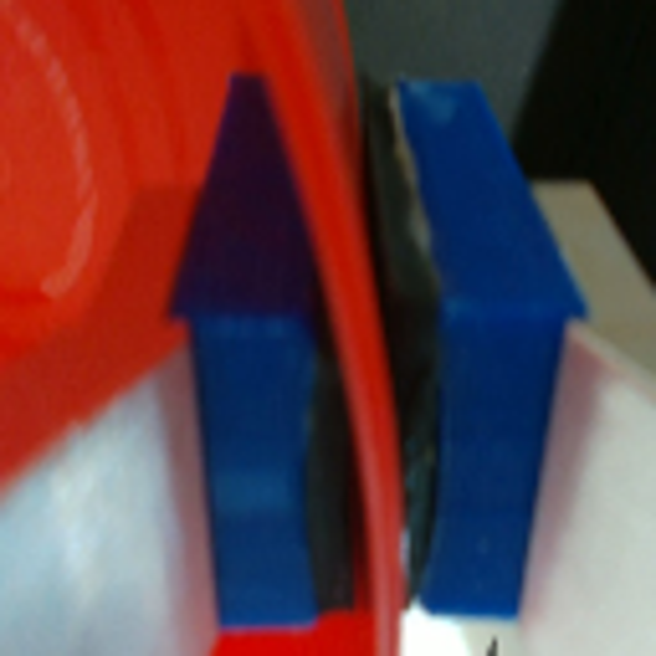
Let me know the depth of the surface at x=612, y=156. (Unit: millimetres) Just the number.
371
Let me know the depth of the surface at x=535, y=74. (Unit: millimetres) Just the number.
381
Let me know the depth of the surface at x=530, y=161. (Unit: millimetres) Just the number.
391
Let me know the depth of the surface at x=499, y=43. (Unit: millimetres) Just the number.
376
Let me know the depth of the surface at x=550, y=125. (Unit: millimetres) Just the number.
385
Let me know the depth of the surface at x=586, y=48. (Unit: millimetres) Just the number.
374
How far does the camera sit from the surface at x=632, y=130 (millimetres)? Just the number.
361
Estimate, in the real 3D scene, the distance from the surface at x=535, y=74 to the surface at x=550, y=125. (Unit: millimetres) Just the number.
25
